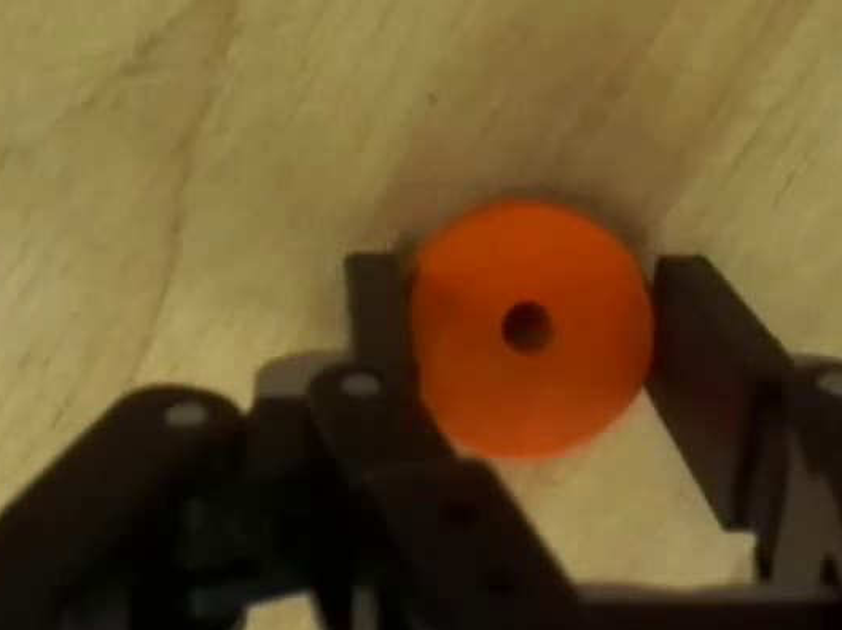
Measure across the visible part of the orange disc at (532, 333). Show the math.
True span ~ 3.6 cm
Endpoints: (518, 196), (546, 459)
Span in the image = sqrt((546 - 518)**2 + (459 - 196)**2) = 264 px
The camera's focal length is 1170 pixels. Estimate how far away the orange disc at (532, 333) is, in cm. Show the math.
Distance = focal length * true span / span in the image = 1170 * 3.6 / 264 = 16.0 cm
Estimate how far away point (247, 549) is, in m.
0.12
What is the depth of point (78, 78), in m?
0.18
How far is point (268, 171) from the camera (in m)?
0.18
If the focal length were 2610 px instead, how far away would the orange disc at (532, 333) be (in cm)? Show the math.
Distance = focal length * true span / span in the image = 2610 * 3.6 / 264 = 35.6 cm
